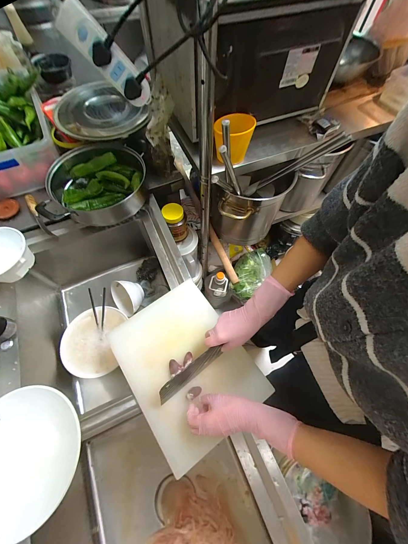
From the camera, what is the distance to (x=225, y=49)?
52.2 cm

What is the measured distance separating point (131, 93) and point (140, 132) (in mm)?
379

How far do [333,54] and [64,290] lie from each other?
1.228 metres

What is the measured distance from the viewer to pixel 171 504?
61.8 centimetres

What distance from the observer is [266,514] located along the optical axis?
0.437 meters

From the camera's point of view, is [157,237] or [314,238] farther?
[157,237]

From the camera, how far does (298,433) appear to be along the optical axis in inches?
12.95

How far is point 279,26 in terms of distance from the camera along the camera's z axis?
56.3 centimetres

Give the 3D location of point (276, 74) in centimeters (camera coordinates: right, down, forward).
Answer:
(20.9, -56.8, 62.4)

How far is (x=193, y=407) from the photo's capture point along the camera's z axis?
0.467 metres

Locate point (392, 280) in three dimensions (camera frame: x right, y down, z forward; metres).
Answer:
(0.177, 0.009, 0.201)

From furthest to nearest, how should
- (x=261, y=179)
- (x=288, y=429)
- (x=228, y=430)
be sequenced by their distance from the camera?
(x=261, y=179) > (x=228, y=430) > (x=288, y=429)

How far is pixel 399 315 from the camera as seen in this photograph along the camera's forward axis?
0.213m

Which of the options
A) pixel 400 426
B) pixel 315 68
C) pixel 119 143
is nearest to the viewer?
pixel 400 426

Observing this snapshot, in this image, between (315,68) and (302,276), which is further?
(315,68)

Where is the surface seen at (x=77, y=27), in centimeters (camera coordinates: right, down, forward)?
(-21.8, -42.1, 37.9)

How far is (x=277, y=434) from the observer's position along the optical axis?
1.131ft

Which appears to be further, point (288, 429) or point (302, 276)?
point (302, 276)

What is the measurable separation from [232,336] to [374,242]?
0.915 feet

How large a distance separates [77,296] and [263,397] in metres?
0.791

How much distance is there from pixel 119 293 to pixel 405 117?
32.97 inches

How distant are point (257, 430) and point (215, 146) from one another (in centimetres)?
68.4

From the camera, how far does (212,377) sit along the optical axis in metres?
0.511
